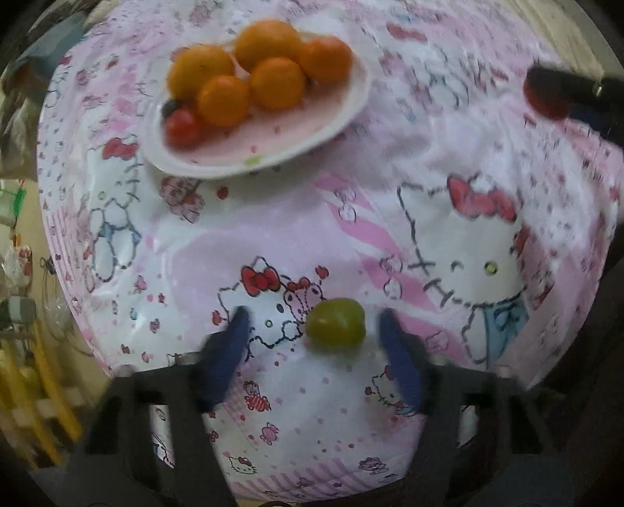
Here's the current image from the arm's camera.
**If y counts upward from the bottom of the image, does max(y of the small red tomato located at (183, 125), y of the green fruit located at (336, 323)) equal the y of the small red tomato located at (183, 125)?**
yes

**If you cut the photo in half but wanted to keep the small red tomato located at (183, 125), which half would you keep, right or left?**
left

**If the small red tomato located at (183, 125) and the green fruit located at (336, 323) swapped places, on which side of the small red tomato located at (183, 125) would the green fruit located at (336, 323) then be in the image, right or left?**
left

